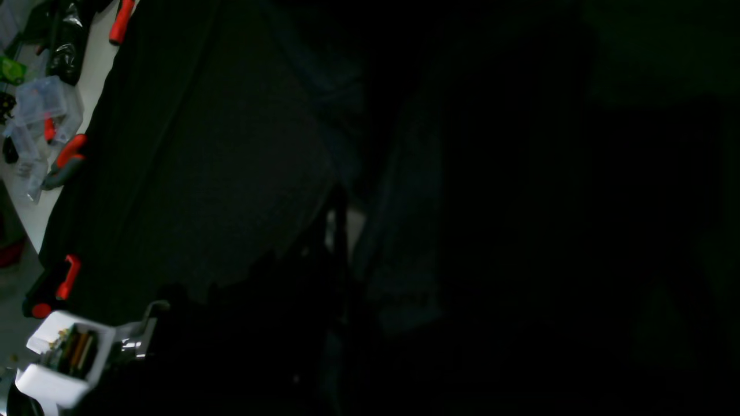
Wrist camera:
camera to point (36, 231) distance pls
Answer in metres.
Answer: 0.469
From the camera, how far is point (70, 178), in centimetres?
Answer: 45.1
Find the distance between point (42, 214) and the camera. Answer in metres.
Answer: 0.471
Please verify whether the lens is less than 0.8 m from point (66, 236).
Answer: Yes.
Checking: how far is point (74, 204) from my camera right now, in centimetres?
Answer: 44.9
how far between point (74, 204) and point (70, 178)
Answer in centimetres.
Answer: 3.9
